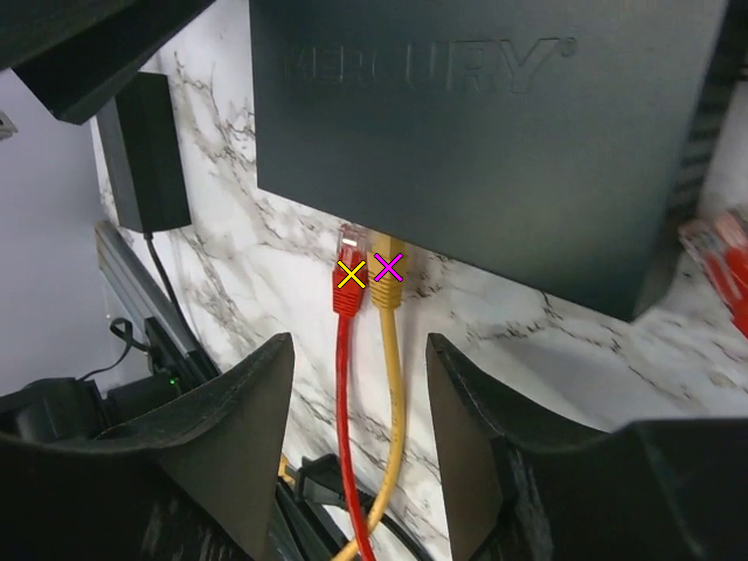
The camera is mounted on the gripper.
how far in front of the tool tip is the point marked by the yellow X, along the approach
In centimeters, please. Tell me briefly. 4.6 centimeters or so.
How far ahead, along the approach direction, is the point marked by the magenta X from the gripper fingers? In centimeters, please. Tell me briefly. 2.9 centimeters.
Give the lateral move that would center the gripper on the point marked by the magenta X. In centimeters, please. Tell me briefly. Just about 1.0 centimeters right.
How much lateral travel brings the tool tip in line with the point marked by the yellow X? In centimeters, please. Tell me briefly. Probably 0.4 centimeters left.
